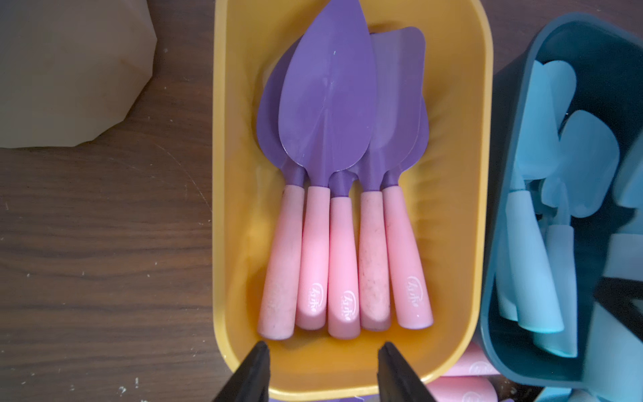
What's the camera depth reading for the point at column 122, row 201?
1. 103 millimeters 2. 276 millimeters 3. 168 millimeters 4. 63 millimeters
3
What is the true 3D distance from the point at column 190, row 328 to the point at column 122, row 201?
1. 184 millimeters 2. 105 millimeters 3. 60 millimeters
2
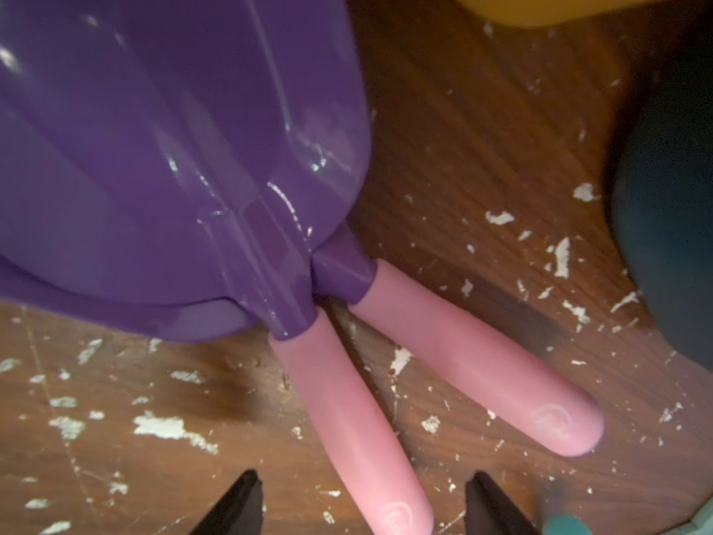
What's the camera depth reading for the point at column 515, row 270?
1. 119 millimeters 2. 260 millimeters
1
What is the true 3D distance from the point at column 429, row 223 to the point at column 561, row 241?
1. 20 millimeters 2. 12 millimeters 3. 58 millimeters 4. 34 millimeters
3
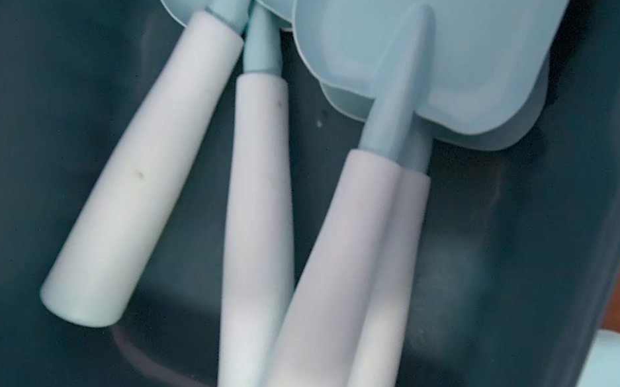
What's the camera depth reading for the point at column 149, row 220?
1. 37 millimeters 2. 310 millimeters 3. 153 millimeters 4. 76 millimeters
3
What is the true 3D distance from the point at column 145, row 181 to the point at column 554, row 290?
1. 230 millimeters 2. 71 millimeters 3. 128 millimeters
3
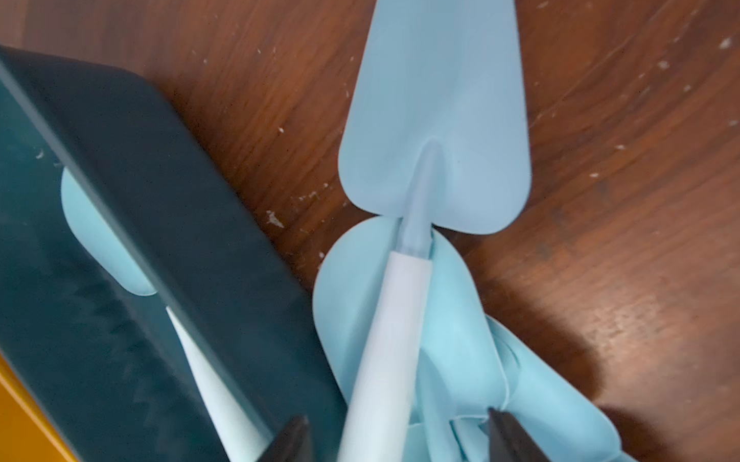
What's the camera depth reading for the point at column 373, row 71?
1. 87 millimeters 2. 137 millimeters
2
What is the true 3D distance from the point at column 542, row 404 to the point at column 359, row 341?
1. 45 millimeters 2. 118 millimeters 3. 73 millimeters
3
